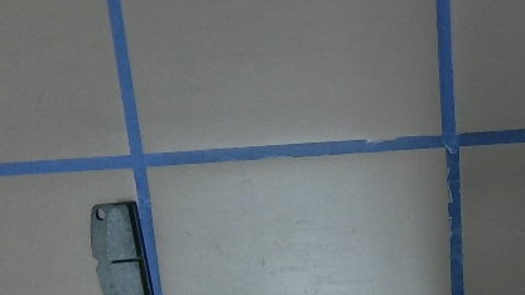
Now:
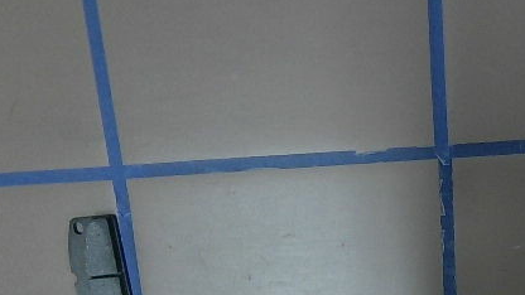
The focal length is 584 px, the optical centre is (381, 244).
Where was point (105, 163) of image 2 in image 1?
[126, 152]
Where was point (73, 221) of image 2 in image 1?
[95, 207]
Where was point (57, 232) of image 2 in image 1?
[80, 218]
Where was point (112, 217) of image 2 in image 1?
[133, 204]
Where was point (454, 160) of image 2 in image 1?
[461, 149]
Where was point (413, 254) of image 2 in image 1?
[421, 240]
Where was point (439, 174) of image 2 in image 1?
[447, 162]
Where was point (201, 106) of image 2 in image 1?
[218, 97]
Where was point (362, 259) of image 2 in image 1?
[372, 244]
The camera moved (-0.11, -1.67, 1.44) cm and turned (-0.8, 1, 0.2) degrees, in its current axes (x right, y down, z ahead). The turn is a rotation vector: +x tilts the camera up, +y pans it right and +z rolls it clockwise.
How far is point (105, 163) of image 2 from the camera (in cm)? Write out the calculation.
In image 1: (126, 152)
Lens distortion: small
Corrected for the turn = (126, 152) rotated by (0.8, -1, -0.2) degrees = (113, 144)
Disparity in y = 144 - 163 = -19 px
Pixels from centre = 144 - 244 = -100 px
Depth = (focal length · move down - pixels from centre · move ahead) / disparity = (584 · (-1.67) - (-100) · 1.44) / (-19) = (-975.28 - (-144)) / (-19) = -831.28 / (-19) = 43.8 cm
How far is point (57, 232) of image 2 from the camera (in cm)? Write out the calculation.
In image 1: (80, 218)
Lens distortion: small
Corrected for the turn = (80, 218) rotated by (0.8, -1, -0.2) degrees = (67, 211)
Disparity in y = 211 - 232 = -21 px
Pixels from centre = 211 - 244 = -33 px
Depth = (focal length · move down - pixels from centre · move ahead) / disparity = (584 · (-1.67) - (-33) · 1.44) / (-21) = (-975.28 - (-47.52)) / (-21) = -927.76 / (-21) = 44.2 cm
